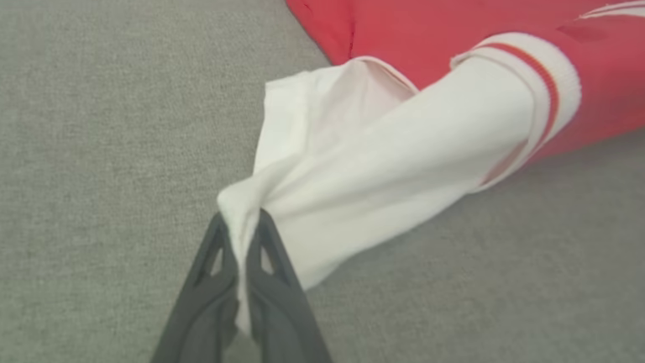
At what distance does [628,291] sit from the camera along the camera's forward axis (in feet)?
0.592

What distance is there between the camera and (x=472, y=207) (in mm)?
190

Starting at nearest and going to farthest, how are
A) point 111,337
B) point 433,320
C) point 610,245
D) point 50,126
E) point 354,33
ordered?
point 111,337, point 433,320, point 50,126, point 610,245, point 354,33

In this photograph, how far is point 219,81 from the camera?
216 mm

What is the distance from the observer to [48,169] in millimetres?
158

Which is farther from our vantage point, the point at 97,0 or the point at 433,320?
the point at 97,0

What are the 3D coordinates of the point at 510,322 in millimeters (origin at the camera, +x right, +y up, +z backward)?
(68, -52, -159)

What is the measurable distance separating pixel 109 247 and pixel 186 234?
0.029 meters

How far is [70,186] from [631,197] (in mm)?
259

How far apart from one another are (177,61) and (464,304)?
0.612 feet

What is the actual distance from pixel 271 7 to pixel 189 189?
0.180 m

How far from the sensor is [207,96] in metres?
0.207

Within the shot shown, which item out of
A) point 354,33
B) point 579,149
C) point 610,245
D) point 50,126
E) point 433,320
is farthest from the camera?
point 354,33

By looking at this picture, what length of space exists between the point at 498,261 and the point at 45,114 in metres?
0.211

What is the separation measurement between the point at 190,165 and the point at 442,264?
111mm

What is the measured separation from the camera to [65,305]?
0.411ft

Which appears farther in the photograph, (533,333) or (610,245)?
(610,245)

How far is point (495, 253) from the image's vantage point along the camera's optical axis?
0.177m

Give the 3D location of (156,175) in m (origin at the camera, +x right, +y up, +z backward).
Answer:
(-0.070, 0.003, -0.167)

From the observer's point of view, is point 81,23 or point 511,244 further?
point 81,23

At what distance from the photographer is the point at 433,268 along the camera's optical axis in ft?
0.545

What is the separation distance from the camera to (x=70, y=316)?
0.123m

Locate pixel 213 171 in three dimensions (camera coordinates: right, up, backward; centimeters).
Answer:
(-4.7, 0.4, -17.3)
